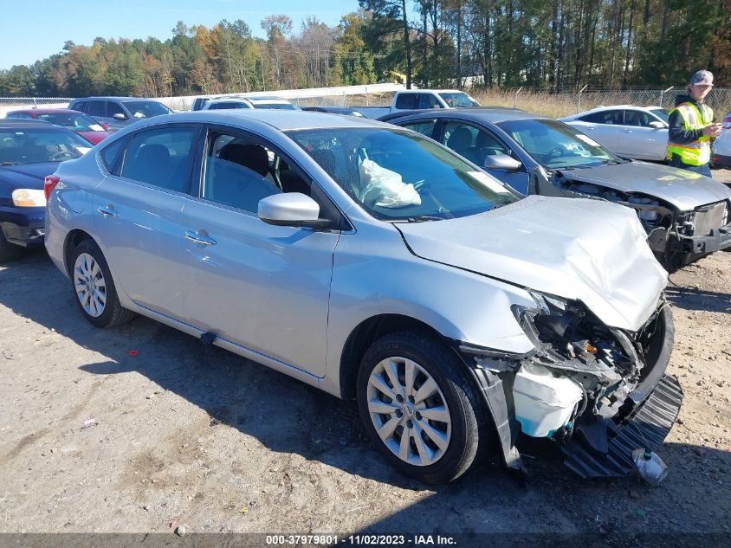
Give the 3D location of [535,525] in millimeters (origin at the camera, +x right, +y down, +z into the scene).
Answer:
(785, 1158, 2598)

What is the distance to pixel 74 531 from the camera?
8.65 ft

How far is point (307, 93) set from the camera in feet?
164

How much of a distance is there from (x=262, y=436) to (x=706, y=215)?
469 cm

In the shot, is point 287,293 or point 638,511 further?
point 287,293

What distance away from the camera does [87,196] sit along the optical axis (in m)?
4.57

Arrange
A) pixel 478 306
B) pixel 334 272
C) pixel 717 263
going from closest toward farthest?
1. pixel 478 306
2. pixel 334 272
3. pixel 717 263

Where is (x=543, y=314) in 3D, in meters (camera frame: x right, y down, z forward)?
(0.82, 0.19, 2.59)

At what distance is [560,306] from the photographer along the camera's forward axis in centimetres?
259

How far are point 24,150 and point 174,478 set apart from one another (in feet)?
21.1

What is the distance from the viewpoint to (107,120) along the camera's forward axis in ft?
53.9

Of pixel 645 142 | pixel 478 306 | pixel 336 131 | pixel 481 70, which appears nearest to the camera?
pixel 478 306

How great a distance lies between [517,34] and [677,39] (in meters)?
17.1

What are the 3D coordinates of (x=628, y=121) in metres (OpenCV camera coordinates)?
(6.86, -3.98, 14.71)

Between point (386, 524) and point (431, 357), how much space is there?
2.64 ft

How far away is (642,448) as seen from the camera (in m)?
2.81

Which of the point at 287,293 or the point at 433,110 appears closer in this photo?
the point at 287,293

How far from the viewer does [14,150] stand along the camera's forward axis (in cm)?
750

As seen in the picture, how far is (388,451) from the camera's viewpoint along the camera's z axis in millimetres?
2971

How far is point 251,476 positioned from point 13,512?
115 centimetres

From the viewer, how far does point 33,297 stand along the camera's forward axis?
579 cm

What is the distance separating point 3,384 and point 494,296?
11.8ft

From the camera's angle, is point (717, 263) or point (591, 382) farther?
point (717, 263)
